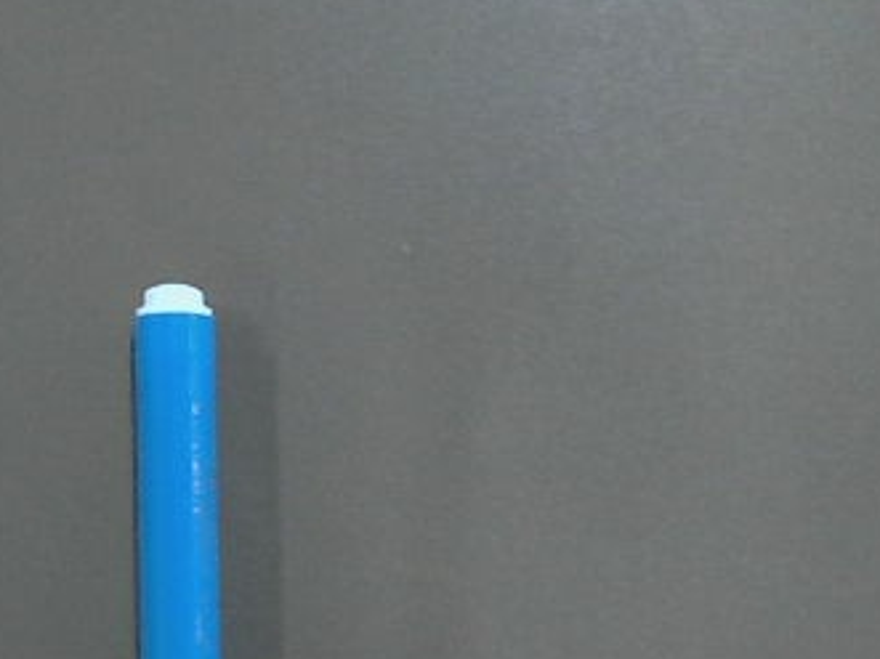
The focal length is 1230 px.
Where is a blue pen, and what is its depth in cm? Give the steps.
Position in the image: (176, 320)
Edge pixels: (141, 625), (218, 623)
Span in the image = √((218 - 141)² + (625 - 623)²) = 77 px
Physical span ≈ 1.5 cm
Distance = focal length × physical span / span in the image = 1230 × 1.5 / 77 = 24.0 cm
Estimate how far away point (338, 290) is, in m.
0.252
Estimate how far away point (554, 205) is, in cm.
25.1
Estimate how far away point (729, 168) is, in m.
0.250
